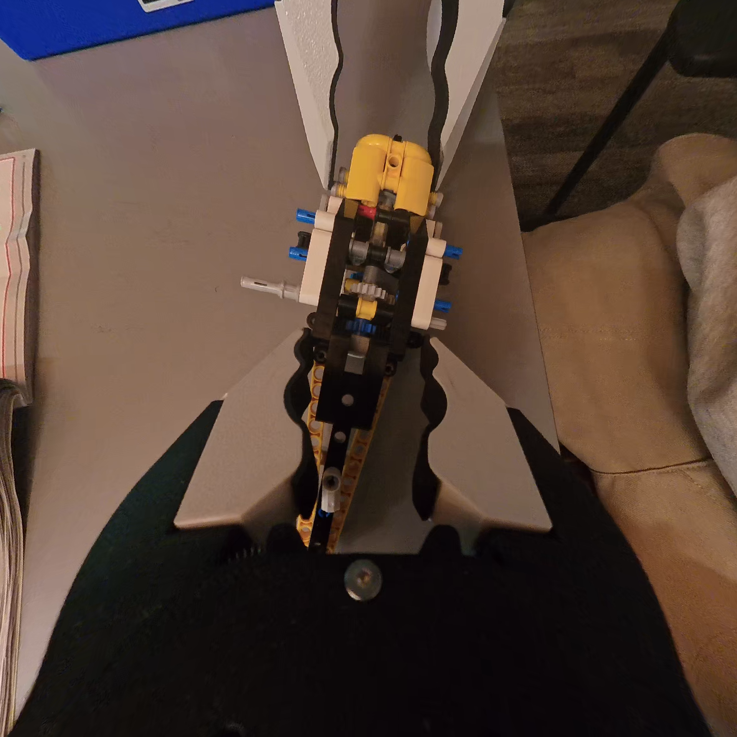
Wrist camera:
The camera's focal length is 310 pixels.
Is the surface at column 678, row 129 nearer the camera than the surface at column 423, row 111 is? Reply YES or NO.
NO
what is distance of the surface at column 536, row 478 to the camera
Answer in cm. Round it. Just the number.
7
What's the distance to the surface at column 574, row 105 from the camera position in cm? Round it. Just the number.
106
